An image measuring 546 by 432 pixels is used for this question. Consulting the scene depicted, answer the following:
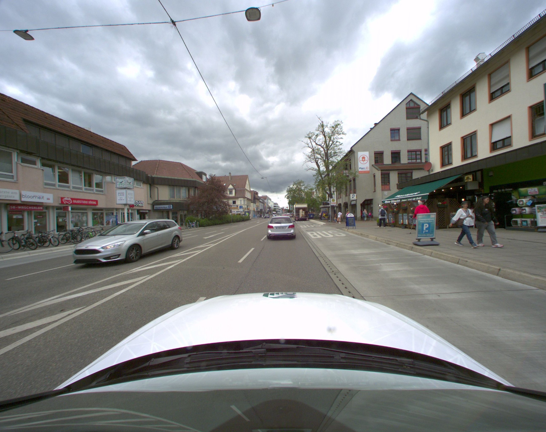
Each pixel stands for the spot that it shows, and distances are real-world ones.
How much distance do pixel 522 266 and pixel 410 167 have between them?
87.8ft

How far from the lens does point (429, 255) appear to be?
21.0ft

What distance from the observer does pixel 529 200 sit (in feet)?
30.8

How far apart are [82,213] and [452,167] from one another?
1362 inches

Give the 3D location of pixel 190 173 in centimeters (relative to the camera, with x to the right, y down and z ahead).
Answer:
(-1643, -777, 3872)

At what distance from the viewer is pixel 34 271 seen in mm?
6443

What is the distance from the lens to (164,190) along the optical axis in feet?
112

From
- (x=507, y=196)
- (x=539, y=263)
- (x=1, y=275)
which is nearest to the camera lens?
(x=539, y=263)

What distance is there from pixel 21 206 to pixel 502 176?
34048mm

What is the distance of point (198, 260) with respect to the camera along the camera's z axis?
7.04m

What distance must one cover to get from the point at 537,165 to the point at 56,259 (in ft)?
75.0

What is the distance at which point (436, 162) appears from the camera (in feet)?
55.8

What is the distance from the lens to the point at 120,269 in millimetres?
6829

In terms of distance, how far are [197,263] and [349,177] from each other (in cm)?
3028

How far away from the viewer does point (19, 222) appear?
19639 mm

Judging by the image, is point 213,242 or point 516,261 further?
point 213,242

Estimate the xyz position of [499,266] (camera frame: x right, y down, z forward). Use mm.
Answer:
(4827, 1114, 4436)

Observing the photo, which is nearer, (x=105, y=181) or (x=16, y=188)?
(x=16, y=188)

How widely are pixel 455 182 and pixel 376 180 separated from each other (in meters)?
13.3

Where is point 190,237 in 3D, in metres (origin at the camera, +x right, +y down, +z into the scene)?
(-6.43, 1.68, 15.18)

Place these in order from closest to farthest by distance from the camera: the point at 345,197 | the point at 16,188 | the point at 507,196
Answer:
the point at 507,196, the point at 16,188, the point at 345,197

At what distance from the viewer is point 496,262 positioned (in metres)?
4.79

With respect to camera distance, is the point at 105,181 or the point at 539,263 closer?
the point at 539,263
